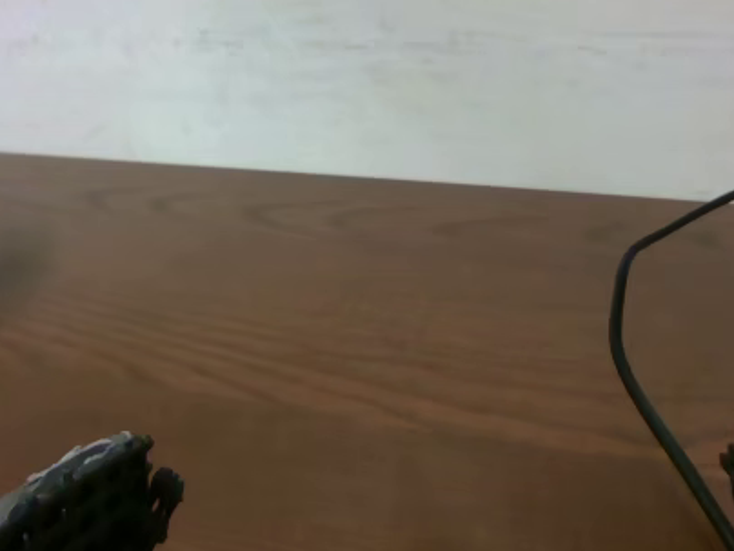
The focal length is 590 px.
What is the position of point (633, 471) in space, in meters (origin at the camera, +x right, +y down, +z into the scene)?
(0.135, 0.100, 0.288)

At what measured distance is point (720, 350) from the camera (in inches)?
14.04

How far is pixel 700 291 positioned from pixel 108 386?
41.1 centimetres

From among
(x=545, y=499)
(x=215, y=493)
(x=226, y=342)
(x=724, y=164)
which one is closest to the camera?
(x=545, y=499)

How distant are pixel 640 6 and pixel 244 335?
0.427m

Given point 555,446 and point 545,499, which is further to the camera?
point 555,446

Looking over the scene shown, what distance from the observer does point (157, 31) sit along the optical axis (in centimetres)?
63.7

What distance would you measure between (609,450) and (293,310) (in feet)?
0.787

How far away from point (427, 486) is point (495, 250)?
24.4 centimetres

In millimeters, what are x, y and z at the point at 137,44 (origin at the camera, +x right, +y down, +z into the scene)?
(-244, -248, 653)

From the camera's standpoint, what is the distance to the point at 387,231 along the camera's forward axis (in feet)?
1.758

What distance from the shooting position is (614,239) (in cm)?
48.6

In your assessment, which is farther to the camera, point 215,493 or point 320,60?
point 320,60

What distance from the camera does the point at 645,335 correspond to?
377 mm

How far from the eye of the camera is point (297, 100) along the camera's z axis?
2.042 ft

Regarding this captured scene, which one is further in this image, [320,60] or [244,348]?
[320,60]

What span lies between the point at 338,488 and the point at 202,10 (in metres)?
0.506

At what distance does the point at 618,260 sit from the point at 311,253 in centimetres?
25.6

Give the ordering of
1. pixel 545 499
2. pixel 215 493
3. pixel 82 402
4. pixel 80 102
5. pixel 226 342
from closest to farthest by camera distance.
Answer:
pixel 545 499
pixel 215 493
pixel 82 402
pixel 226 342
pixel 80 102

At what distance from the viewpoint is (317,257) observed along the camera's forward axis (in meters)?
0.508

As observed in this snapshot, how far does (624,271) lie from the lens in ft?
1.450

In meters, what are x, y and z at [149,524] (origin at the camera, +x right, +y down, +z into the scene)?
(-0.033, 0.039, 0.096)

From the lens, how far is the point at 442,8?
0.529 meters
